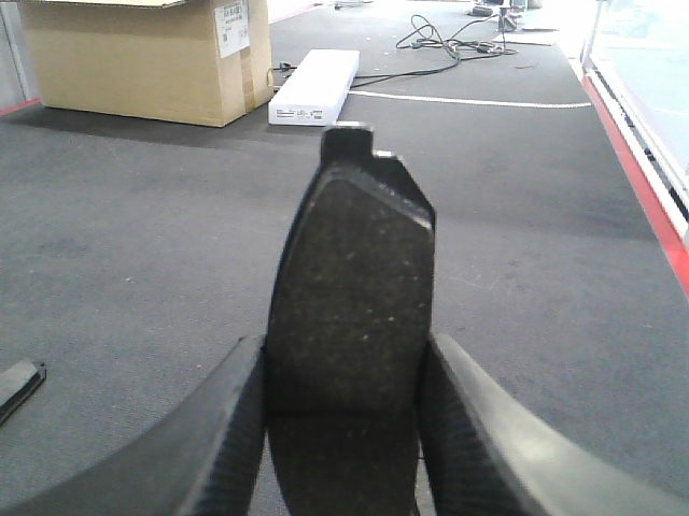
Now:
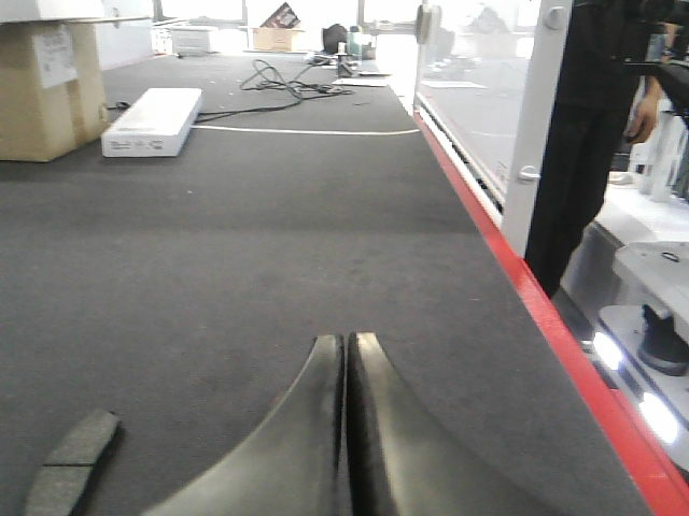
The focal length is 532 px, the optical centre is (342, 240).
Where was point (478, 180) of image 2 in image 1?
[658, 170]
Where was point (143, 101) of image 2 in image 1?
[305, 64]
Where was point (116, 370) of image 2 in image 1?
hidden
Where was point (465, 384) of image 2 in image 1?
[630, 427]
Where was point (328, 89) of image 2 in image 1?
[489, 48]
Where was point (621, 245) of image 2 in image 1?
out of view
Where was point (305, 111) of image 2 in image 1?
[462, 75]
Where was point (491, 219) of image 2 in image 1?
[672, 224]
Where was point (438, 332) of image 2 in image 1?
[602, 360]
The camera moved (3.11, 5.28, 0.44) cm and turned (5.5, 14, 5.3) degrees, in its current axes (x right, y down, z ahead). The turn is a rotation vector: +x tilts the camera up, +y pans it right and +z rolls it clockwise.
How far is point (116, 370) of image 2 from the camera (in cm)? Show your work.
In image 1: hidden, so can't triangulate
Depth by eye ≈ 45.7 cm
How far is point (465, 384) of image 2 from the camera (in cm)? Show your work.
In image 1: (630, 427)
Lens distortion: small
Without the rotation = (630, 427) rotated by (-5.5, -14, -5.3) degrees = (502, 445)
Shift in y = 445 - 384 = 61 px
Pixels from centre = 445 - 240 = 205 px
Depth = (focal length · move down - pixels from centre · move ahead) / shift = (532 · 5.28 - 205 · 0.44) / 61 = (2808.96 - 90.2) / 61 = 2718.76 / 61 = 44.6 cm
